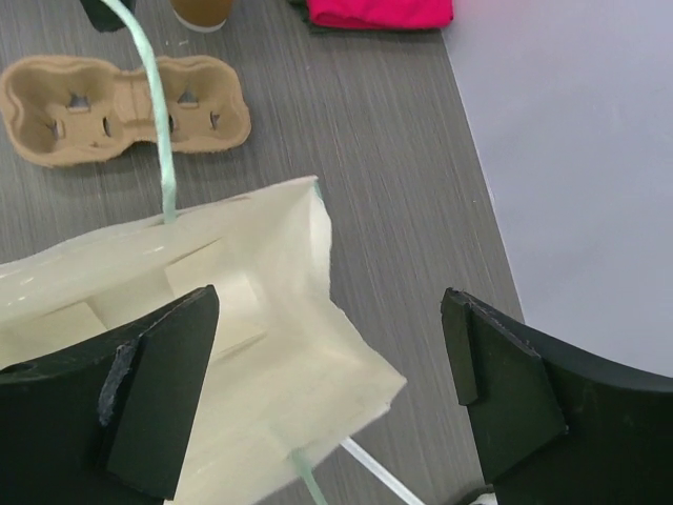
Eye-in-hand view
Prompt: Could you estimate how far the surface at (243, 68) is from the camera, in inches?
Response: About 18.9 in.

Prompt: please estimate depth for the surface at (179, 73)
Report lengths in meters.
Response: 0.414 m from the camera.

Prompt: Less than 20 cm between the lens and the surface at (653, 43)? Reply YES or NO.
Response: NO

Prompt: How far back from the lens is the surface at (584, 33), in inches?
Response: Its depth is about 16.3 in.

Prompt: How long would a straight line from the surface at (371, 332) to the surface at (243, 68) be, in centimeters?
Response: Just about 34.3 cm.

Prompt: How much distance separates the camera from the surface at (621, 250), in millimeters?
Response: 421 mm, roughly.

